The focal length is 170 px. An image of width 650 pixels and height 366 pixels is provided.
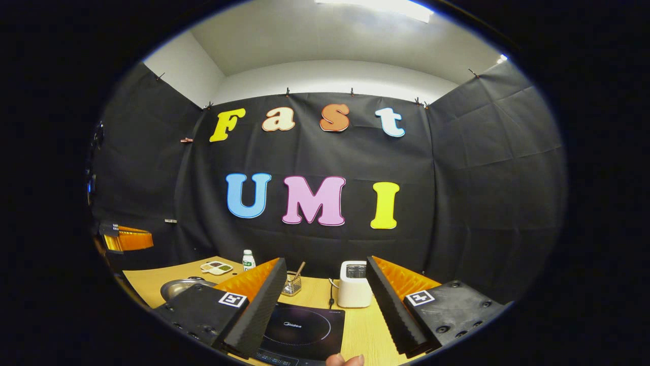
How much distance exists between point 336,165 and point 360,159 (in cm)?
15.4

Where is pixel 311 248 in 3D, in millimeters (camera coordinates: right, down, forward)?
(-88, 408, 899)

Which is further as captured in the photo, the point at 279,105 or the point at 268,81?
the point at 268,81

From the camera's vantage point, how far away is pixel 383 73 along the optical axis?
4.325 ft

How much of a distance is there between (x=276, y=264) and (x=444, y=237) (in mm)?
1071

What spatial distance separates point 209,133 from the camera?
3.263 ft

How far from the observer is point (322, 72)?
4.155 feet

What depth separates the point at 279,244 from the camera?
2.981 feet

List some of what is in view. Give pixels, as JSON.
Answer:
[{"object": "wooden table", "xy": [152, 279]}]

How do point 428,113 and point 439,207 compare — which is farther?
point 428,113

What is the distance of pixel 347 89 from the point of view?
122.0 cm

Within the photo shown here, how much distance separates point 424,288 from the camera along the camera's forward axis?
0.233ft

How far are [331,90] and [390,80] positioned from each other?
712mm

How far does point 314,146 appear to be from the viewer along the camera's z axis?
1.00m

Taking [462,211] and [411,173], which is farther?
[411,173]

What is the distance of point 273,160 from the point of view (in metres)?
0.99

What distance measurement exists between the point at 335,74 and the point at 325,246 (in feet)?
5.66

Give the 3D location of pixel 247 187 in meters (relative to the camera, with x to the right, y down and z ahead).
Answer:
(-0.503, 0.000, 0.956)
